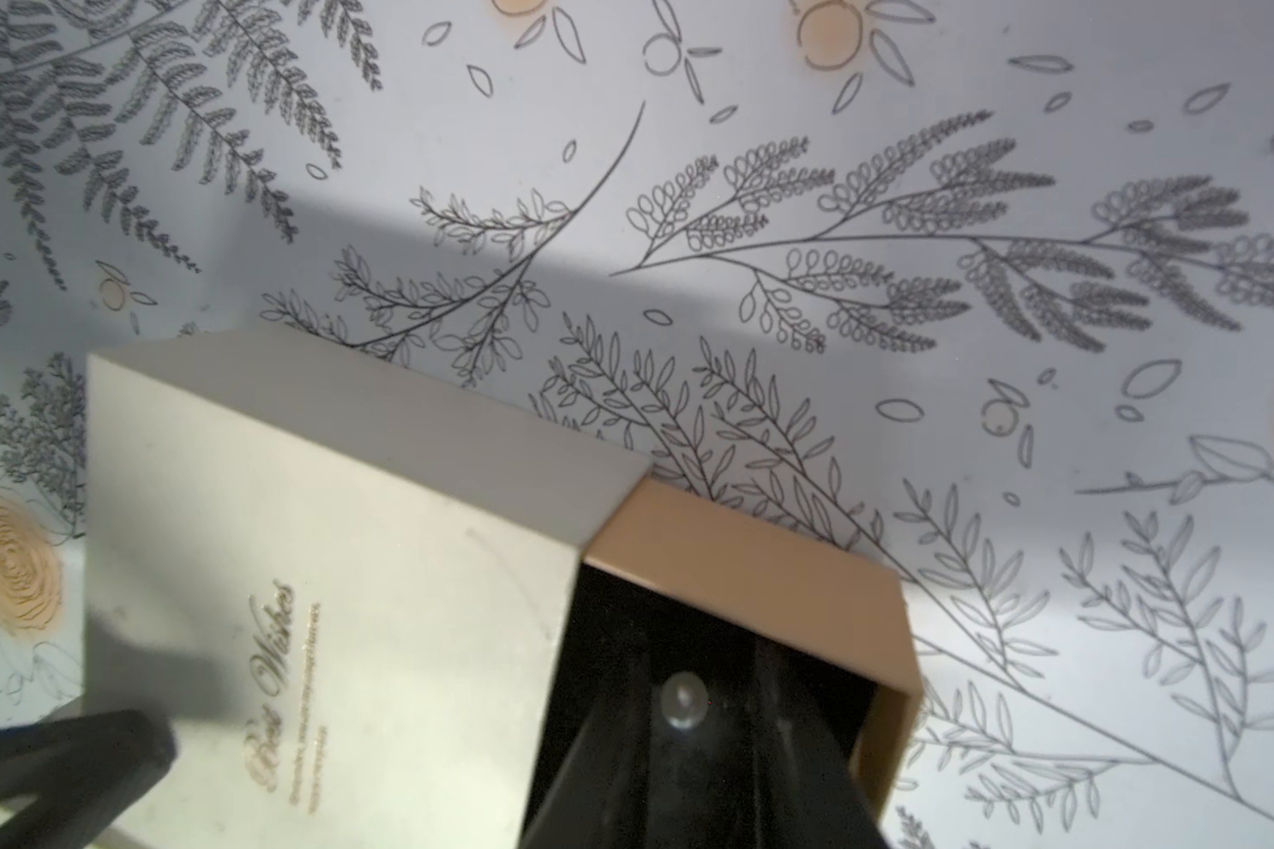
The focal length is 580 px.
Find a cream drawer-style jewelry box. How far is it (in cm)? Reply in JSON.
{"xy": [348, 527], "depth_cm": 9.1}
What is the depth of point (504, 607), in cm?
8.7
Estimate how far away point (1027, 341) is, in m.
0.098
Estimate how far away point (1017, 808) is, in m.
0.111
